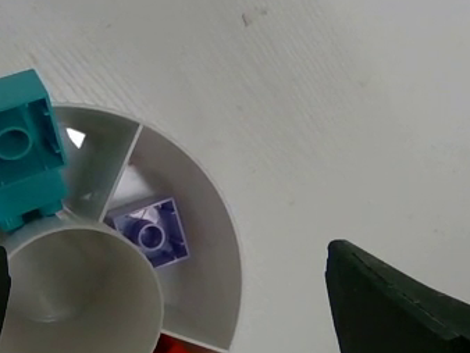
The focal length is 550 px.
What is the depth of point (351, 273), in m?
0.127
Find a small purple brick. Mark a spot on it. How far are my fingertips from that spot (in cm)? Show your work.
Where the fingertips would meet: pixel (167, 257), depth: about 14.9 cm
Small purple brick: pixel (150, 224), depth: about 26.0 cm
Forward = object depth - fingertip depth = 26.0 - 14.9 = 11.1 cm
Right of the fingertips: about -1.2 cm
Down from the fingertips: about -0.1 cm
Total distance = sqrt(forward^2 + right^2 + down^2) = sqrt(11.1^2 + (-1.2)^2 + (-0.1)^2) = 11.2 cm
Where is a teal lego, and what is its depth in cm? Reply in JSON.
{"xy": [3, 120], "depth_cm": 18.1}
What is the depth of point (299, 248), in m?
0.351
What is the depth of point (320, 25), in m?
0.347
